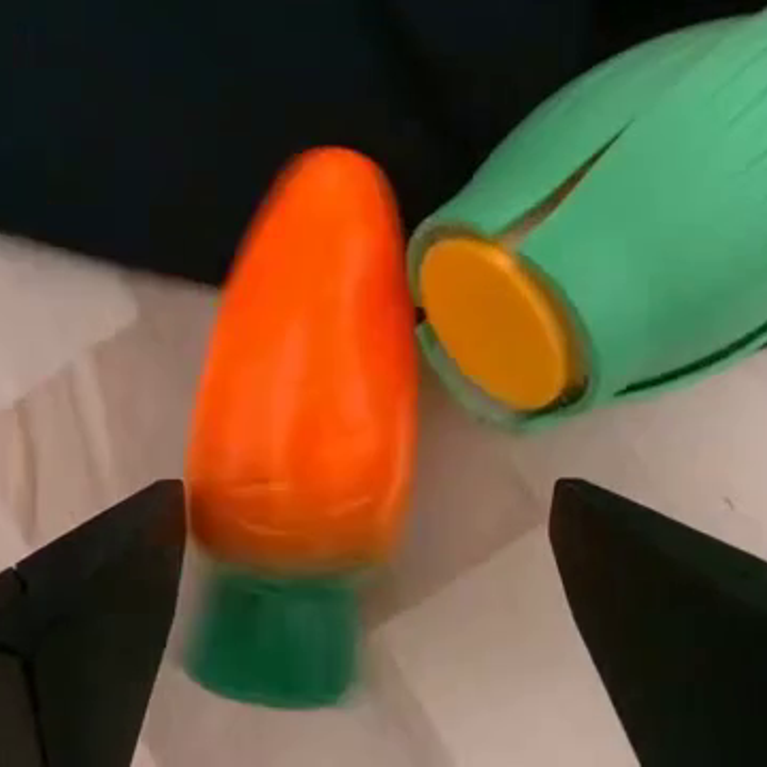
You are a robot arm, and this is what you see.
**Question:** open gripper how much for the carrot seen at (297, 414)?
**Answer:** 35 mm

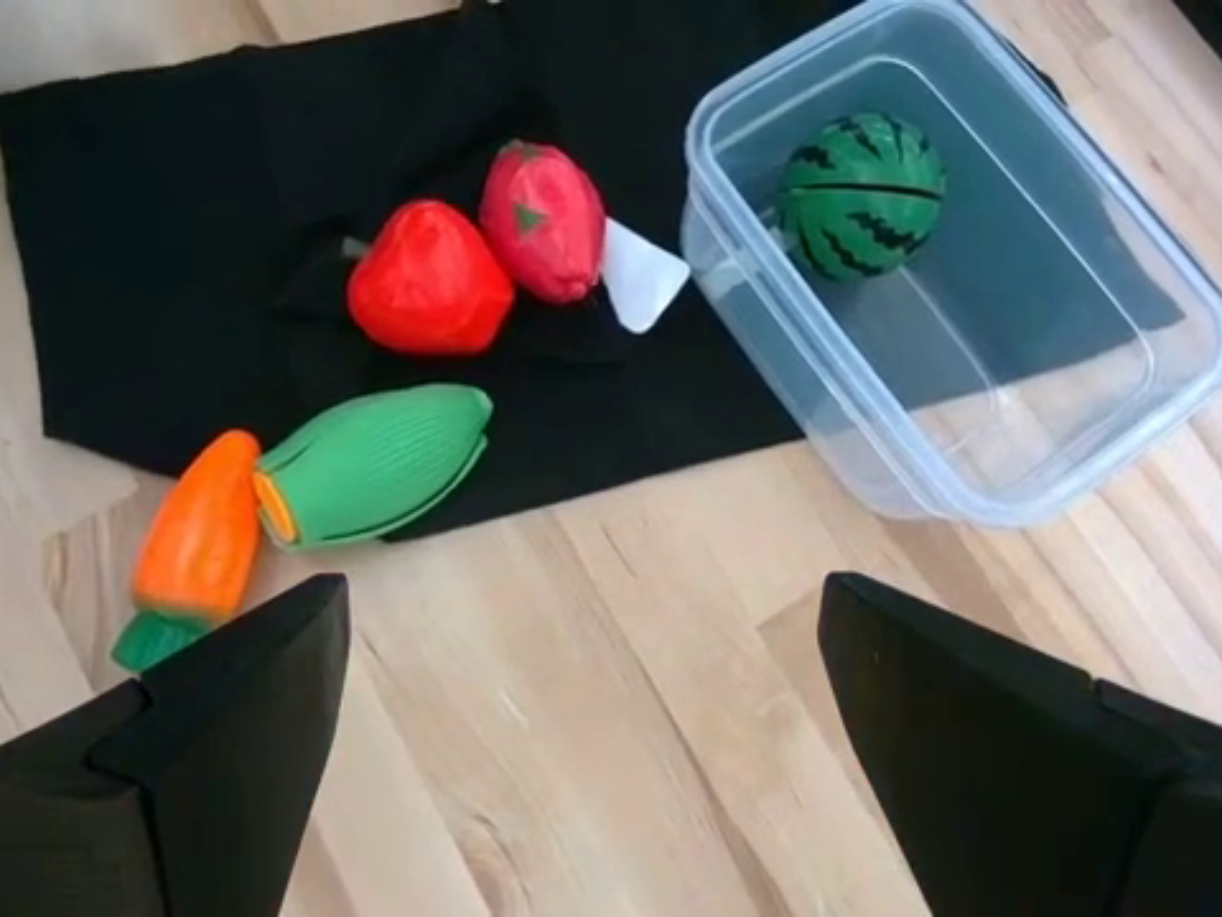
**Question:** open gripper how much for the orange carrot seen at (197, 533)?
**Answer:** 37 mm

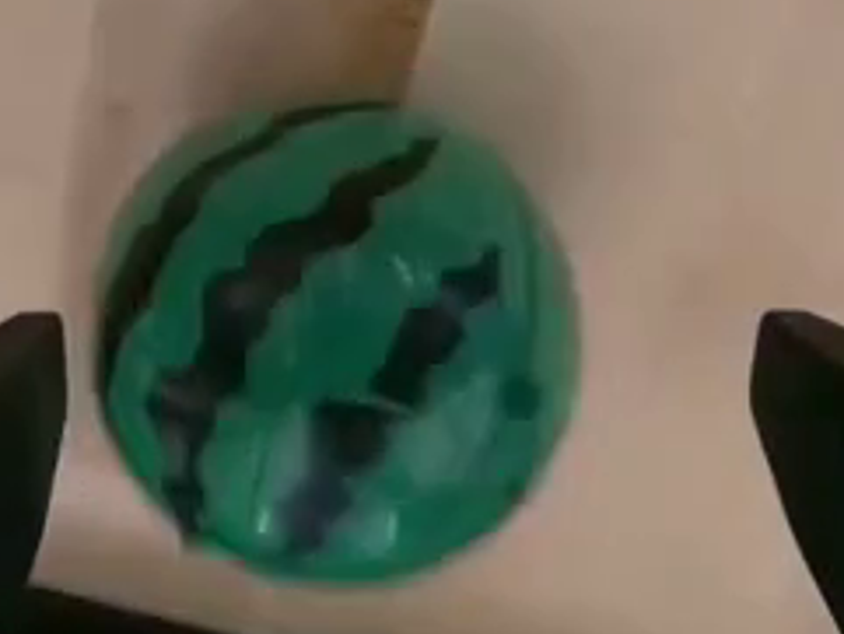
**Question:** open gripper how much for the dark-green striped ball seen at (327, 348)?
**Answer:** 55 mm

